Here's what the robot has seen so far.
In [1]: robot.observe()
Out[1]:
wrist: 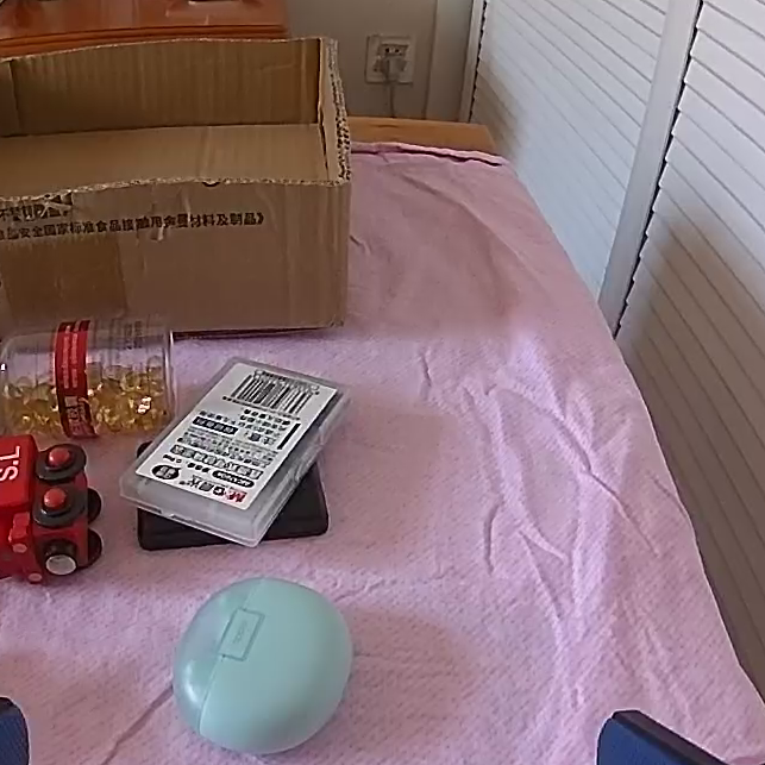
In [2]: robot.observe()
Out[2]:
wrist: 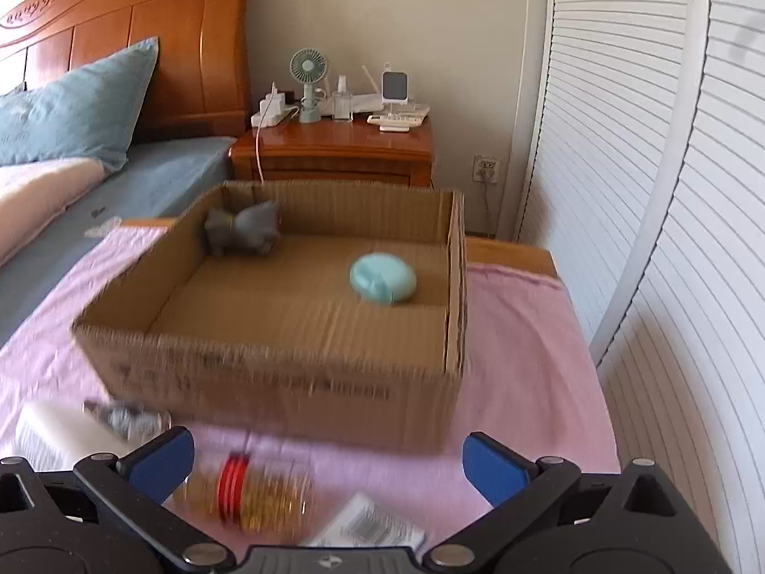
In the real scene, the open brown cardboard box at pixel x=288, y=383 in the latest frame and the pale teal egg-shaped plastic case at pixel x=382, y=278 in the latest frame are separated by 14.5 centimeters, point to point.
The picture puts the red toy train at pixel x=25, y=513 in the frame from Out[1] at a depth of 29.0 centimeters.
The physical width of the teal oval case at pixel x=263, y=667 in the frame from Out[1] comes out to 5.3 centimeters.
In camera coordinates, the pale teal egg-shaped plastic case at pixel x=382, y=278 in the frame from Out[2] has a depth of 33.4 centimeters.
